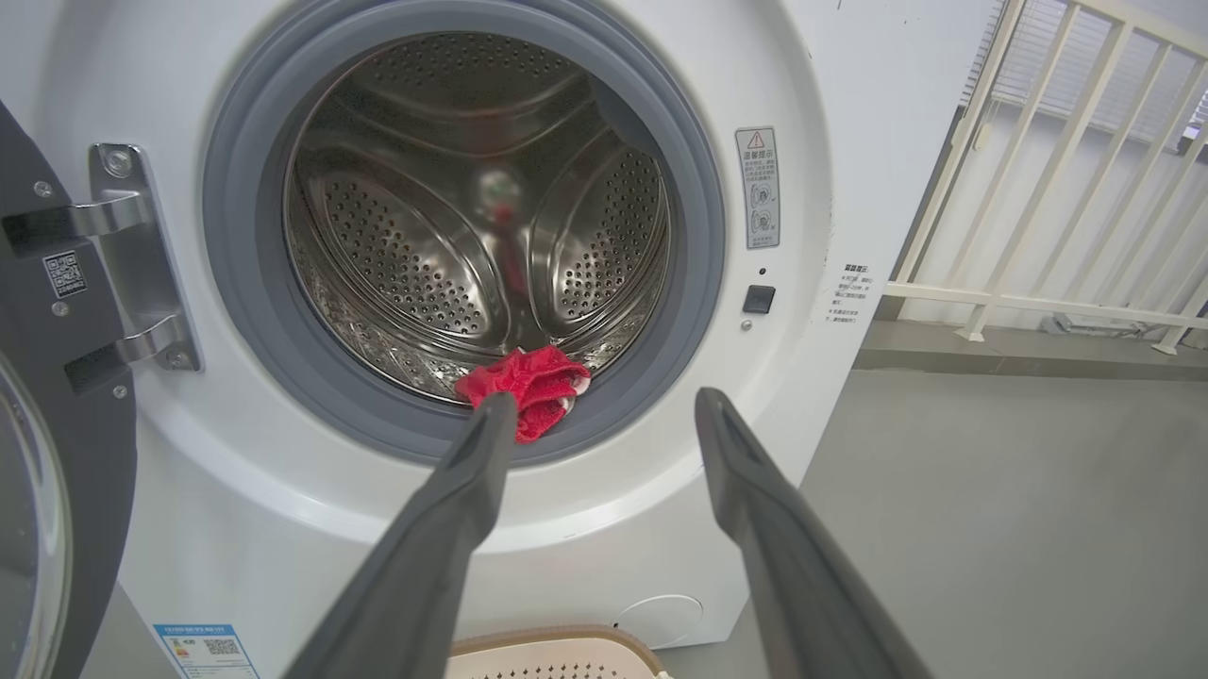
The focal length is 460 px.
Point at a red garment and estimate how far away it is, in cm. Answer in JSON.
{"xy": [543, 378], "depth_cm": 38.7}
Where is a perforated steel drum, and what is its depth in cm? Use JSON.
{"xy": [476, 204], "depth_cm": 57.8}
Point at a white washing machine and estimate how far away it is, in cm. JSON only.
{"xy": [371, 163], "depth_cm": 52.4}
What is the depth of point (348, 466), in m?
0.346
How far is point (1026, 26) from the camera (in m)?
1.064
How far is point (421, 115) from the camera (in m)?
0.505
